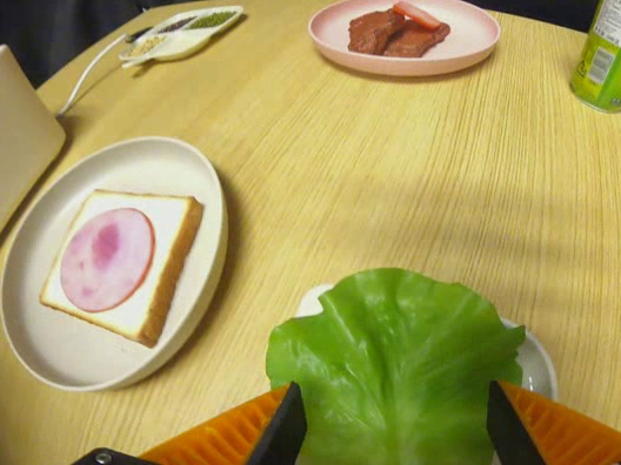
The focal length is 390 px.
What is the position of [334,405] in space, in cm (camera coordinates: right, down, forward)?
(0.6, 7.6, 13.5)

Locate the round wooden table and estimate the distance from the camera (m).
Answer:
(574,268), 0.195 m

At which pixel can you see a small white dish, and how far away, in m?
(536,370), 0.156 m

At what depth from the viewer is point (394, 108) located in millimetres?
301

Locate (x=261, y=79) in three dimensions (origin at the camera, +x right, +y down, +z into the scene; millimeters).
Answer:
(-57, -176, 363)

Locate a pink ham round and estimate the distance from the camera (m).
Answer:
(121,264), 0.227 m

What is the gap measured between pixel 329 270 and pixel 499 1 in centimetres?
56.5

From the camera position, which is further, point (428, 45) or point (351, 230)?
point (428, 45)

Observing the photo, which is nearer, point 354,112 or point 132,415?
point 132,415

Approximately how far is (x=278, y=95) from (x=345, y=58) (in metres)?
0.073

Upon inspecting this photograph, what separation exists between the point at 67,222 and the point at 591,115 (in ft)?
1.517

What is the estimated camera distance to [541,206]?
0.224 meters

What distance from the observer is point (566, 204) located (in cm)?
22.0

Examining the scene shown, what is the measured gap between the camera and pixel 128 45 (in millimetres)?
521

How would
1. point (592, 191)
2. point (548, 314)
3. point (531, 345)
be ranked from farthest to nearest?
point (592, 191) > point (548, 314) > point (531, 345)

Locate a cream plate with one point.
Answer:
(71,350)

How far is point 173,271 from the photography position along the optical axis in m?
0.229

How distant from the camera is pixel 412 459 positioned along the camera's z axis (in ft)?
0.370

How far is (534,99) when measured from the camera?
0.281 meters

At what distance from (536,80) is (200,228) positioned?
329mm

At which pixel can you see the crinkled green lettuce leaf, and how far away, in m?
[394, 390], 0.128 m

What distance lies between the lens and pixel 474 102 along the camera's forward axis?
29.0 cm
